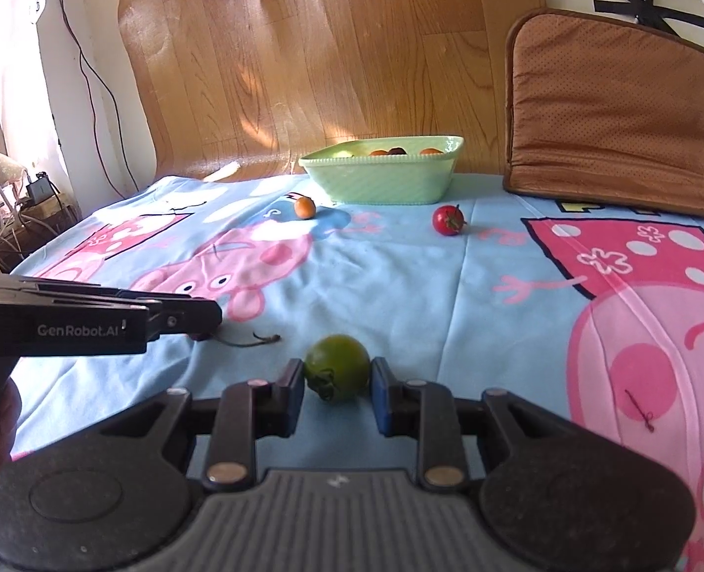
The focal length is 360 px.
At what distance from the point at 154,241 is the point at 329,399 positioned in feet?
1.146

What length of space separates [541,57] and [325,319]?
0.435m

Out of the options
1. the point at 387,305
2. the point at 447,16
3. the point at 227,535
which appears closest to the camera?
the point at 227,535

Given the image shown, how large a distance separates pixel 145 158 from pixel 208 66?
29.2 cm

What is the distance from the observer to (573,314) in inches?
7.14

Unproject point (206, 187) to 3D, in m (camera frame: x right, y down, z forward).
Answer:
(-0.249, -0.169, 0.582)

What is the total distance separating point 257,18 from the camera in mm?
464

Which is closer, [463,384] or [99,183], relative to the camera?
[463,384]

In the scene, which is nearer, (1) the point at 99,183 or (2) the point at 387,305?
(2) the point at 387,305

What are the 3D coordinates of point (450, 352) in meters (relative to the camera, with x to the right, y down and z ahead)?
(0.049, 0.033, 0.175)

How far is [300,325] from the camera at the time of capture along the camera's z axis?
213mm

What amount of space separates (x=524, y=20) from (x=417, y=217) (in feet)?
1.067

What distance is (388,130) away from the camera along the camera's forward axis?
1.708 ft

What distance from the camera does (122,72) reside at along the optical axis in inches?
23.58

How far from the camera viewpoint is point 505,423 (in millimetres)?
73

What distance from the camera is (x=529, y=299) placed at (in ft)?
0.656

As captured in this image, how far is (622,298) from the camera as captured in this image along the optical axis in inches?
7.27

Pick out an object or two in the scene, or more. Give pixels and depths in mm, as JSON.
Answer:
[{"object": "green tomato", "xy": [338, 367], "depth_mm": 139}]
